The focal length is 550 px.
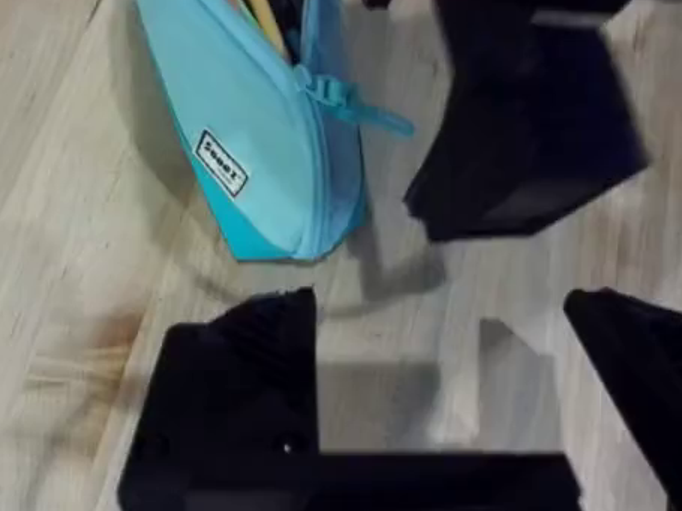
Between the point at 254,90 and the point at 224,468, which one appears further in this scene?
the point at 254,90

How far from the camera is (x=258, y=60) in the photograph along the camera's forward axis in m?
0.226

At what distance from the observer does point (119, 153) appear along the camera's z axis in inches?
12.02

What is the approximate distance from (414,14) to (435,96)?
0.060m

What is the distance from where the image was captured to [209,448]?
0.106m

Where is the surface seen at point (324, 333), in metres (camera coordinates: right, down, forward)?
(-0.009, 0.042, 0.290)

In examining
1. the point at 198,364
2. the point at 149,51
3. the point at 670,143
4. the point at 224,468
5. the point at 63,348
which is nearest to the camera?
the point at 224,468

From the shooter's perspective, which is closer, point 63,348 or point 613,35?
point 63,348

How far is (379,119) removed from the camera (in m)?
0.252

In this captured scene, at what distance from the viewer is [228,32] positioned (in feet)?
0.758

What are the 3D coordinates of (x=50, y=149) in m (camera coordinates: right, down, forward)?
(-0.164, -0.060, 0.301)

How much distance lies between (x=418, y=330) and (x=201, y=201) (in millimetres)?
140

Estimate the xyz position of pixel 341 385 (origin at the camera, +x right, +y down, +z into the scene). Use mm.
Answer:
(0, 68, 284)

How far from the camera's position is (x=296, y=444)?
0.108 meters

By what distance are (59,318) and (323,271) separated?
14.0 centimetres

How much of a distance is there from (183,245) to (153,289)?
0.095 feet

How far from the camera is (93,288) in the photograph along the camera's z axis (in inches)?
11.14

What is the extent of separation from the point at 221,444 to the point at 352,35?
0.298 m

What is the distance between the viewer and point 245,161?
0.840 feet

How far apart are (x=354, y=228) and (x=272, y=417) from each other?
0.197 metres

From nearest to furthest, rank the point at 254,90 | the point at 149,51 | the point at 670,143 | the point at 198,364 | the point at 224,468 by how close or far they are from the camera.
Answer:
the point at 224,468
the point at 198,364
the point at 254,90
the point at 149,51
the point at 670,143

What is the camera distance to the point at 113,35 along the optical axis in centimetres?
32.6
